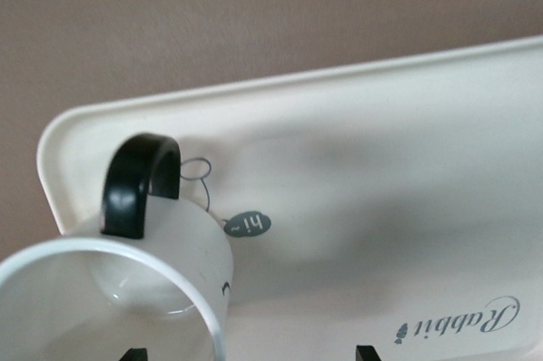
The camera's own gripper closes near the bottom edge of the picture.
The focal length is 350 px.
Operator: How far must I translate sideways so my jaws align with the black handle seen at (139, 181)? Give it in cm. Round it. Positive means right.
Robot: -4
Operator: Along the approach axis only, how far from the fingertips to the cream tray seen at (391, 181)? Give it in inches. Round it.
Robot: 2
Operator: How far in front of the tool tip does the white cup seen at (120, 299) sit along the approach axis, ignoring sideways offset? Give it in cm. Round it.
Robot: 5
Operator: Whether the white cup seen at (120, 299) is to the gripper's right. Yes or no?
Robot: No.
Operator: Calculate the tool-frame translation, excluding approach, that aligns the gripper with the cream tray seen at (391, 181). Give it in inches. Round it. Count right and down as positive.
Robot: +3, -3
